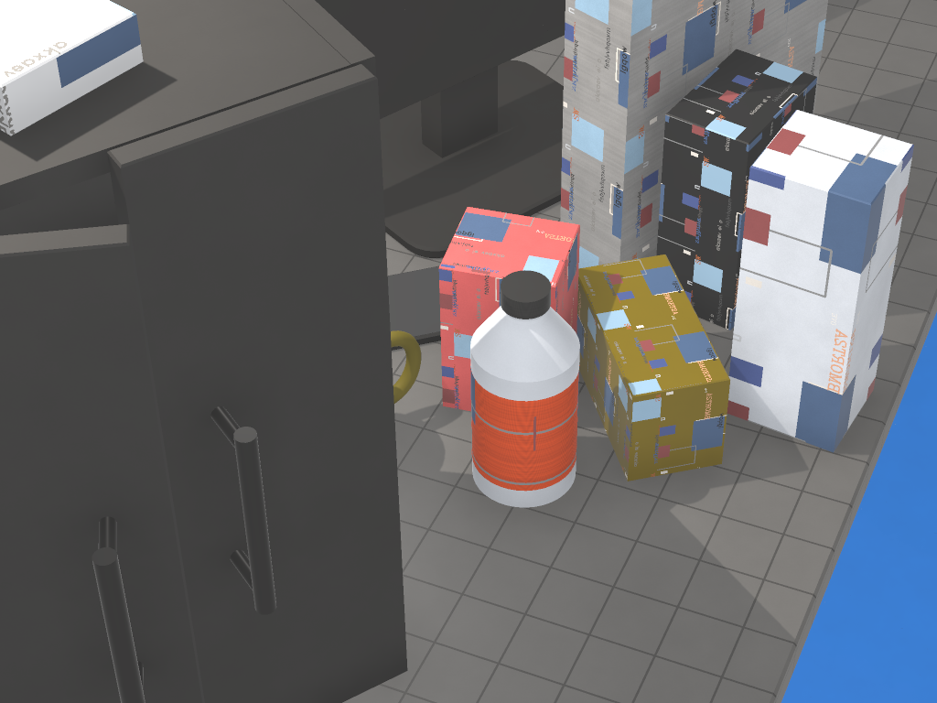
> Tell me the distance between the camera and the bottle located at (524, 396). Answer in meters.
Approx. 1.18 meters.
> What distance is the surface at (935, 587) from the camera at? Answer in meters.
Approx. 2.16 meters.
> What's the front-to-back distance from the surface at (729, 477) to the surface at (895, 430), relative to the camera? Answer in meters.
Approx. 1.08 meters.
